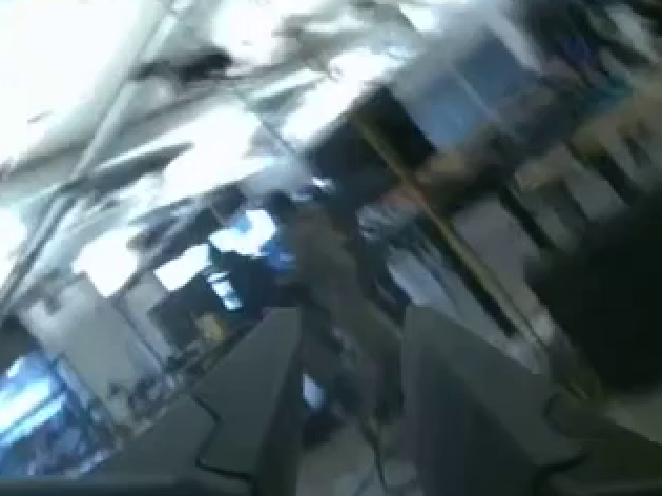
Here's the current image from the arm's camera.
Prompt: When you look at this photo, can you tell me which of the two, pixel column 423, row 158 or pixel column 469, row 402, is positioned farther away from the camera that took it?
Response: Pixel column 423, row 158

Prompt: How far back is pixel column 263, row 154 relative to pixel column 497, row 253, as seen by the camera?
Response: About 4.1 ft

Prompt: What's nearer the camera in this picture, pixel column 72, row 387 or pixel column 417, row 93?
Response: Pixel column 417, row 93

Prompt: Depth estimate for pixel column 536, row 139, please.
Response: About 9.6 ft

